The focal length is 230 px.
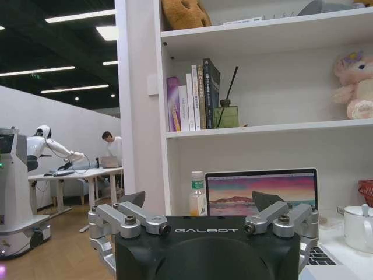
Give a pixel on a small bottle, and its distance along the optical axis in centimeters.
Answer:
(197,195), 75.5 centimeters

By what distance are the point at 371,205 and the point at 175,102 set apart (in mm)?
810

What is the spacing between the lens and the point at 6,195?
7.501 ft

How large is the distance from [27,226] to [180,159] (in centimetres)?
227.6

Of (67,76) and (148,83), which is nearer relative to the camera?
(148,83)

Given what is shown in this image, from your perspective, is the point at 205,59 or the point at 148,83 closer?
the point at 205,59

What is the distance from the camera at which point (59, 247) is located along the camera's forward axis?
97.05 inches

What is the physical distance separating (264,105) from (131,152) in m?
0.609

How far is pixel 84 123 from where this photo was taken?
547.3cm

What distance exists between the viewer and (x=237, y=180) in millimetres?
619

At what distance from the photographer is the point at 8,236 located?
2.208 meters

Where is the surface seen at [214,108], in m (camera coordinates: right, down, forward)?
(0.104, -0.125, 0.848)

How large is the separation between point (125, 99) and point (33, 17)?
15.097 feet

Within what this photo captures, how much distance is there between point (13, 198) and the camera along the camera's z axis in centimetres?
228.9

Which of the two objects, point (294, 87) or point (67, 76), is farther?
point (67, 76)

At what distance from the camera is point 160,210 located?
1007mm

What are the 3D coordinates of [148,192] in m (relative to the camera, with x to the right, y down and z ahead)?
(-0.168, 0.221, 1.014)

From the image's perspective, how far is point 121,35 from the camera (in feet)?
3.369
